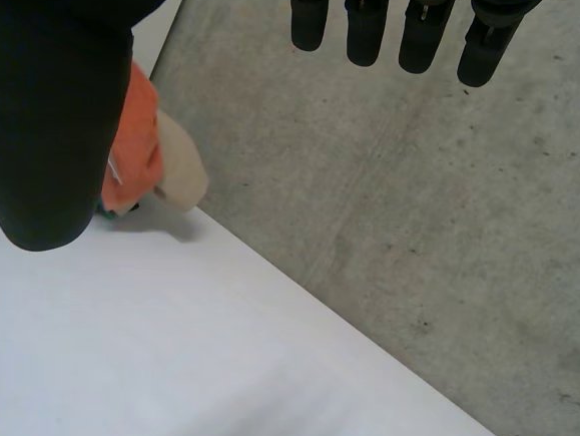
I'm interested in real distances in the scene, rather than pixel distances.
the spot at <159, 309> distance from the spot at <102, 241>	145 millimeters.
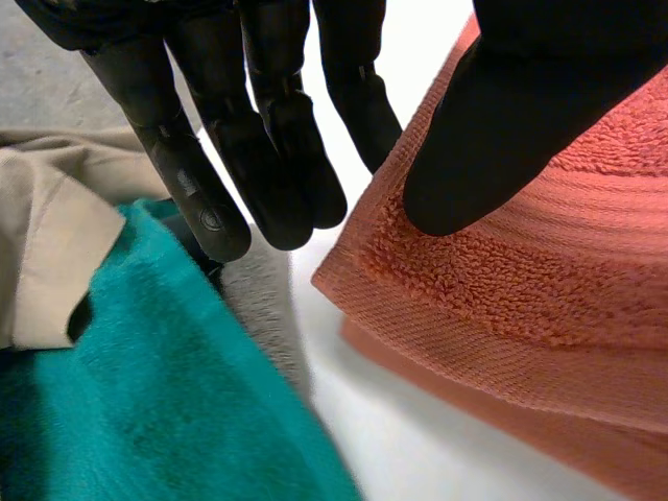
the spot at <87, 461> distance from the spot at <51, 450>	23 millimeters.
